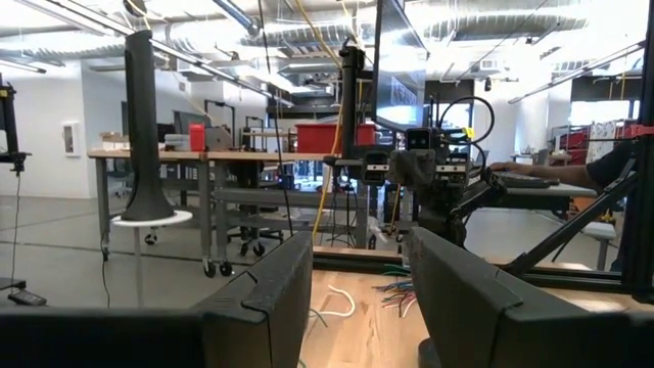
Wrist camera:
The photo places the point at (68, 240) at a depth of three hundred thirty-seven centimetres.
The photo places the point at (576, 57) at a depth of four hundred fifty-seven centimetres.
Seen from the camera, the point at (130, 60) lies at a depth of one hundred seventy-five centimetres.
